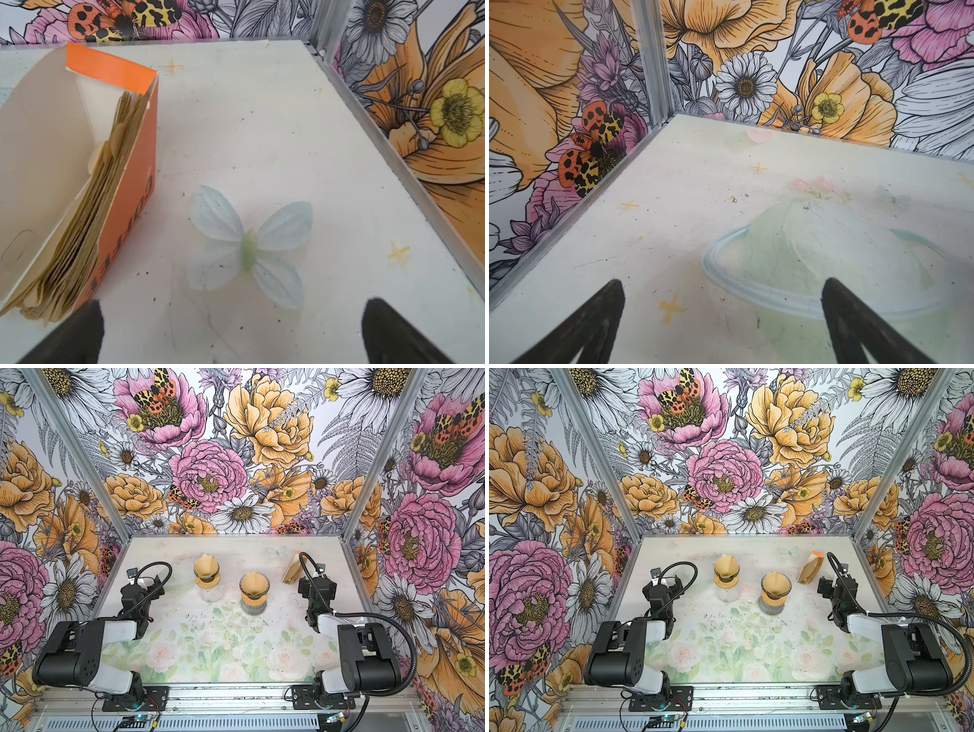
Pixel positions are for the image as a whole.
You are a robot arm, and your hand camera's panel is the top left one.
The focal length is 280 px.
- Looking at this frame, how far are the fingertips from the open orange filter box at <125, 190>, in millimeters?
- 87 mm
